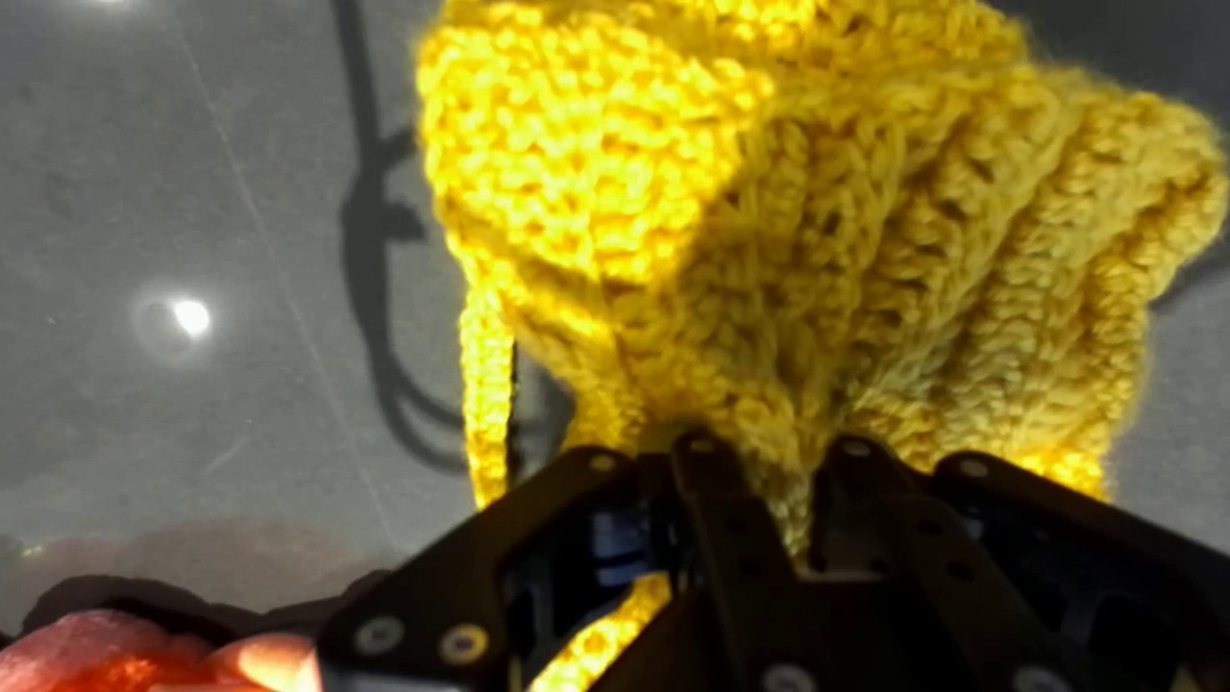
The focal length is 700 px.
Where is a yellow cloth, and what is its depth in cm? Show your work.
Pixel: (822, 222)
Opposite edges: (467, 277), (1170, 277)
Size in the image = 1170 - 467 = 703 px
Real size ≈ 13.1 cm
Distance from the camera = focal length × real size / size in the image = 700 × 13.1 / 703 = 13.0 cm
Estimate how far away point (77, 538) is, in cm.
24.4
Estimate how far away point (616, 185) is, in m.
0.122
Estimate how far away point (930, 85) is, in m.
0.119
